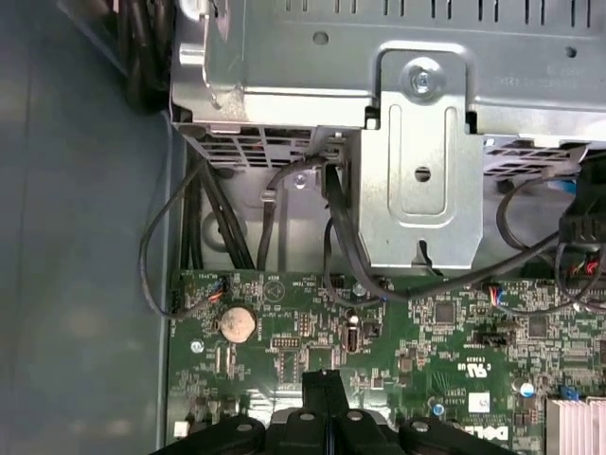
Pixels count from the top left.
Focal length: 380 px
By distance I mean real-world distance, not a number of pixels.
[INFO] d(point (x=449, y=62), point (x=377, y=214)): 0.066 m.
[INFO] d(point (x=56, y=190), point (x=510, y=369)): 0.248 m.
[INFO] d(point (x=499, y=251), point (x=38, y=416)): 0.245 m.
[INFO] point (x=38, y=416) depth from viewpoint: 0.098 m.
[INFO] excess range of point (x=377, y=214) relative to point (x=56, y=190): 0.041 m.
